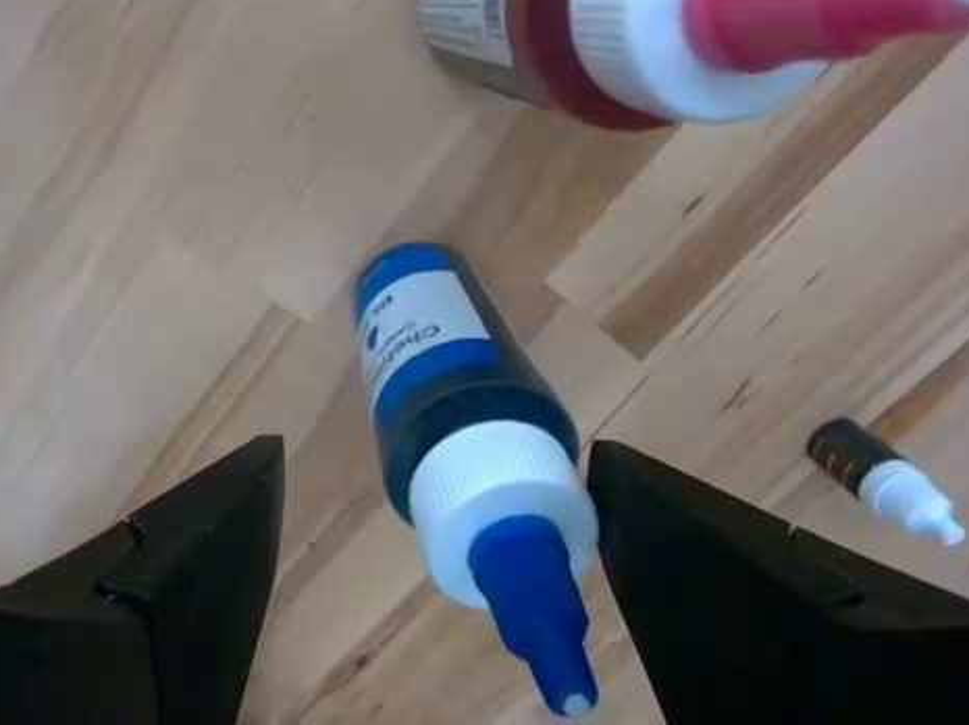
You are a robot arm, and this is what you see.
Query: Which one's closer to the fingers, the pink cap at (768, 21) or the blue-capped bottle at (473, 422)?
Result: blue-capped bottle
